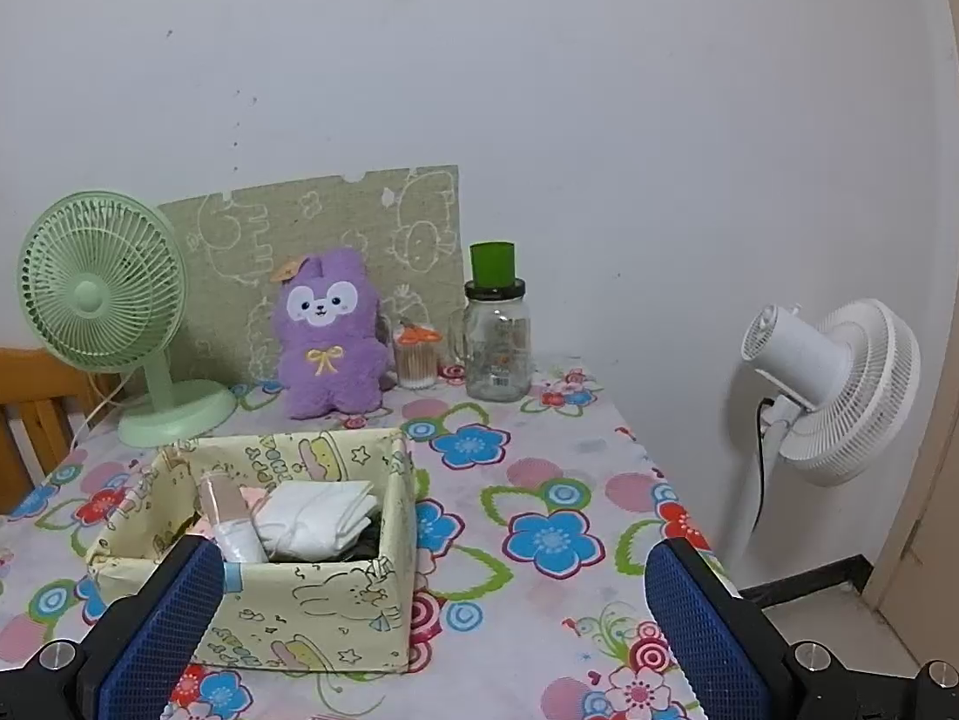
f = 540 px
[request] How wide is the purple plush toy, for grasping purposes? No need to be exact.
[reply] approximately 12 cm
[request] Which one is closer up, the purple plush toy or the yellow cartoon-print fabric box?
[reply] the yellow cartoon-print fabric box
[request] Compare the depth of the white cloth located at [304, 519] and the white fan. Which is farther?
[reply] the white fan
